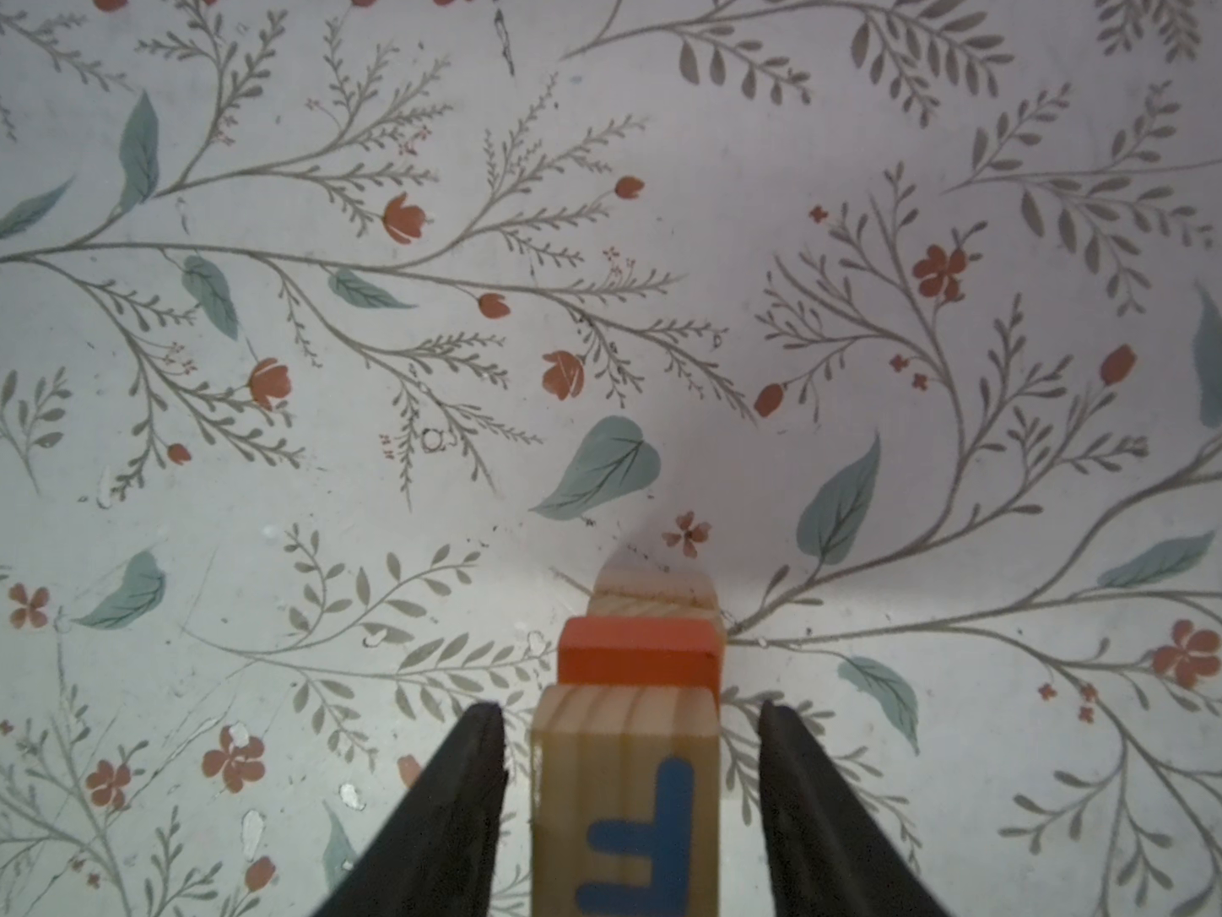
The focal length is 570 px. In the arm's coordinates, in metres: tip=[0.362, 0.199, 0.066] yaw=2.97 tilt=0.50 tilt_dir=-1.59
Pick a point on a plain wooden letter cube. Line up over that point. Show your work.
Plain wooden letter cube: at (624, 810)
Spot straight below the gripper: (624, 739)
Error right in the picture ≈ 0.001 m
Error up in the picture ≈ -0.006 m
Picture right, in the arm's axes = (cos(yaw), sin(yaw)) = (cos(2.97), sin(2.97)) = (-0.985, 0.171)
Picture up, in the arm's axes = (-sin(yaw), cos(yaw)) = (-0.171, -0.985)
Move = error right × picture right + error up × picture up = 0.001 × (-0.985, 0.171) + (-0.006) × (-0.171, -0.985) = (0.000, 0.006) m
Target = tip + move = (0.362, 0.199) + (0.000, 0.006) = (0.362, 0.205) m
Length of the move = √(0.000² + 0.006²) = 0.006 m
Lined up already (within 0.02 m)? 0.006 < 0.02, so yes
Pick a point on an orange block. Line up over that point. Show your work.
Orange block: at (640, 655)
Spot straight below the gripper: (624, 739)
Error right in the picture ≈ 0.002 m
Error up in the picture ≈ 0.011 m
Picture right, in the arm's axes = (cos(yaw), sin(yaw)) = (cos(2.97), sin(2.97)) = (-0.985, 0.171)
Picture up, in the arm's axes = (-sin(yaw), cos(yaw)) = (-0.171, -0.985)
Move = error right × picture right + error up × picture up = 0.002 × (-0.985, 0.171) + 0.011 × (-0.171, -0.985) = (-0.004, -0.010) m
Target = tip + move = (0.362, 0.199) + (-0.004, -0.010) = (0.358, 0.189) m
Length of the move = √((-0.004)² + (-0.010)²) = 0.011 m
Lined up already (within 0.02 m)? 0.011 < 0.02, so yes
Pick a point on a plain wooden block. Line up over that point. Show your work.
Plain wooden block: at (654, 594)
Spot straight below the gripper: (624, 739)
Error right in the picture ≈ 0.004 m
Error up in the picture ≈ 0.012 m
Picture right, in the arm's axes = (cos(yaw), sin(yaw)) = (cos(2.97), sin(2.97)) = (-0.985, 0.171)
Picture up, in the arm's axes = (-sin(yaw), cos(yaw)) = (-0.171, -0.985)
Move = error right × picture right + error up × picture up = 0.004 × (-0.985, 0.171) + 0.012 × (-0.171, -0.985) = (-0.006, -0.011) m
Target = tip + move = (0.362, 0.199) + (-0.006, -0.011) = (0.356, 0.188) m
Length of the move = √((-0.006)² + (-0.011)²) = 0.013 m
Lined up already (within 0.02 m)? 0.013 < 0.02, so yes
